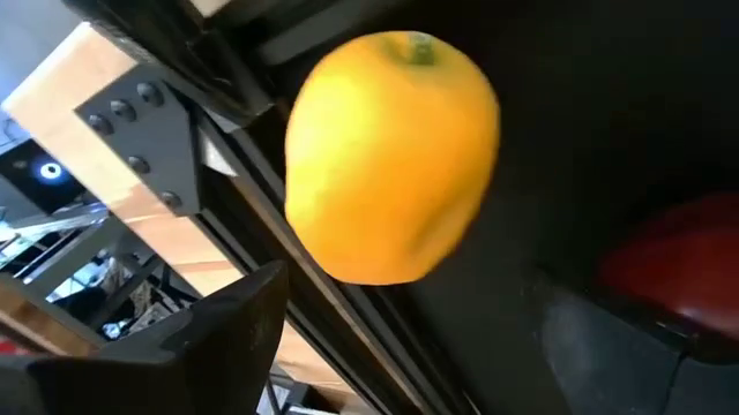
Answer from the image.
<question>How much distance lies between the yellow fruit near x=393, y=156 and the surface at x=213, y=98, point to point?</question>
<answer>6.2 centimeters</answer>
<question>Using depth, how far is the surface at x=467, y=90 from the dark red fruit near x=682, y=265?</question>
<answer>6.2 centimeters</answer>
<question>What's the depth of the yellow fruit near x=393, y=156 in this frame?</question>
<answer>7.2 centimeters</answer>
